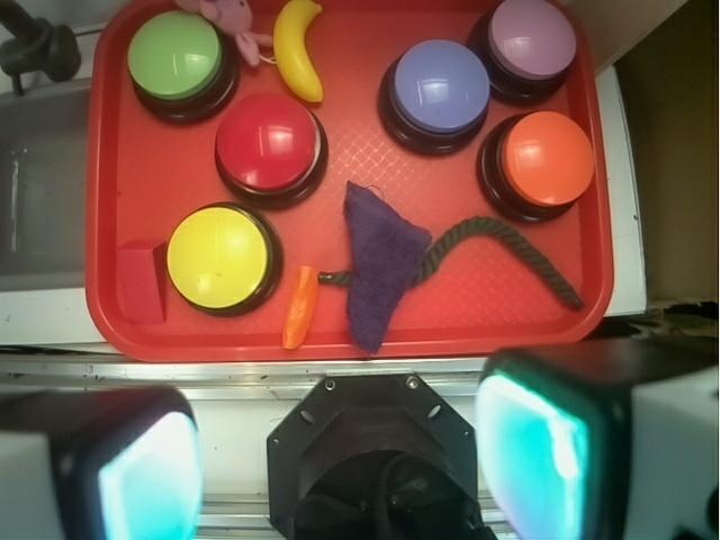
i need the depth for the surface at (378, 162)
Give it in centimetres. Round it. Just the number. 28
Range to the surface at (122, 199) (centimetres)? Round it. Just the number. 29
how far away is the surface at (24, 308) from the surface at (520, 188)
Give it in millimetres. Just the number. 396
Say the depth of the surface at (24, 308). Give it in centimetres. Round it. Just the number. 29
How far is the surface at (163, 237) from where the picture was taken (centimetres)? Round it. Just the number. 28
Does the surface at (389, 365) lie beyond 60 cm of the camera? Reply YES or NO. NO
